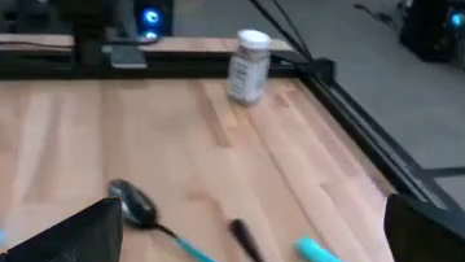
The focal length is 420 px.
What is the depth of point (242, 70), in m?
0.632
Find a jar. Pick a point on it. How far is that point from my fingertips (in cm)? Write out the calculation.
Where the fingertips would meet: pixel (265, 220), depth ≈ 10.9 cm
Jar: pixel (250, 57), depth ≈ 62.1 cm
Ahead = object depth - fingertip depth = 62.1 - 10.9 = 51.2 cm
Right of the fingertips ≈ 2.8 cm
Down from the fingertips ≈ -15.1 cm
Straight-line distance = √(ahead² + right² + down²) = √(51.2² + 2.8² + (-15.1)²) = 53.5 cm
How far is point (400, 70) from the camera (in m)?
3.192
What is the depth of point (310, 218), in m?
0.471
